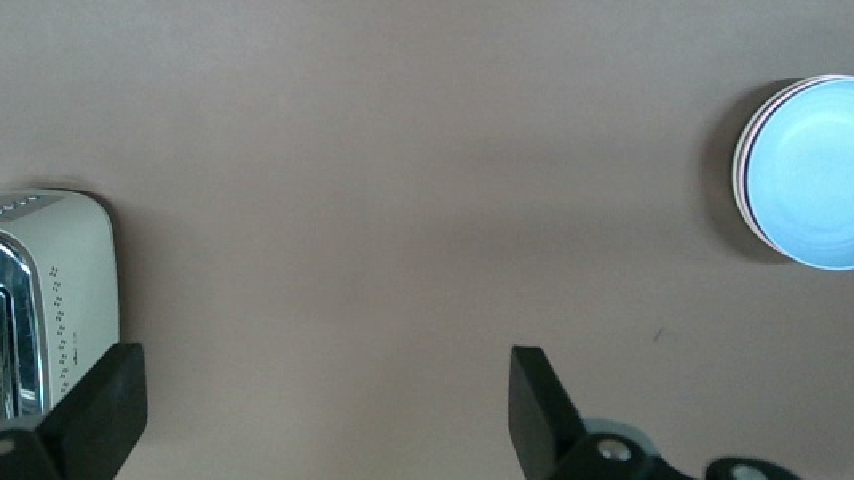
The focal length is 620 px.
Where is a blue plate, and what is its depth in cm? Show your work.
Position in the image: (810, 163)
Edge pixels: (808, 88), (808, 263)
Apparent size = 263 - 88 = 175 px
Actual size: about 18.8 cm
Distance from the camera = focal length * actual size / apparent size = 620 * 18.8 / 175 = 66.6 cm
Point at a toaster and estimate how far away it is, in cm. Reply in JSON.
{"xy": [26, 255], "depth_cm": 49.9}
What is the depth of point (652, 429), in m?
0.713
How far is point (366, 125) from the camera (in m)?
0.663
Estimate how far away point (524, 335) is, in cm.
69.5
